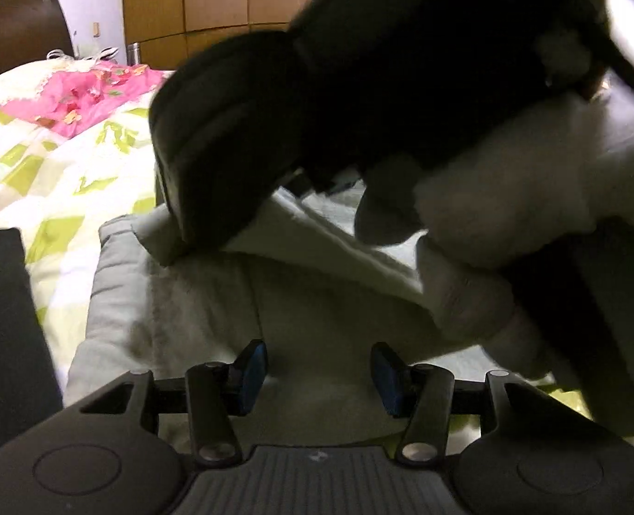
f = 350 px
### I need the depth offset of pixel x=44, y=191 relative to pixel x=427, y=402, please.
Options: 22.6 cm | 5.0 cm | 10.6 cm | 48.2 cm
22.6 cm

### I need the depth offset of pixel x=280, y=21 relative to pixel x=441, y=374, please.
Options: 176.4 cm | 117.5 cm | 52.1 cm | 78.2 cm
176.4 cm

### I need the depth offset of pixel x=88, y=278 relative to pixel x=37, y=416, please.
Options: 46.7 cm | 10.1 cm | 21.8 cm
10.1 cm

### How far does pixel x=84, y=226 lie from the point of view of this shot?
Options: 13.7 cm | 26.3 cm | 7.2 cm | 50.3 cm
26.3 cm

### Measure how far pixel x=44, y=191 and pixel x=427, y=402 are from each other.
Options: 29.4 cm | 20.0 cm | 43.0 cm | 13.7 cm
43.0 cm

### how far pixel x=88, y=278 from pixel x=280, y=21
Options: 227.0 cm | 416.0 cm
227.0 cm

